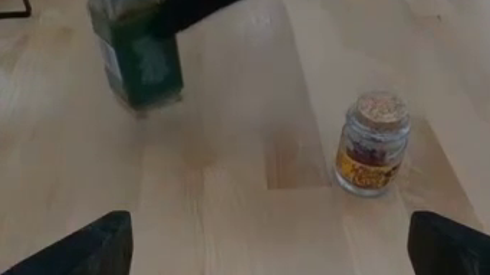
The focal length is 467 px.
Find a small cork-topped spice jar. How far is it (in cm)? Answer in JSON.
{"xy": [374, 144], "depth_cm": 27.3}
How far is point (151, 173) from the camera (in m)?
0.318
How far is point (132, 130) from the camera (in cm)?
34.9
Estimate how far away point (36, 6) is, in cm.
49.7
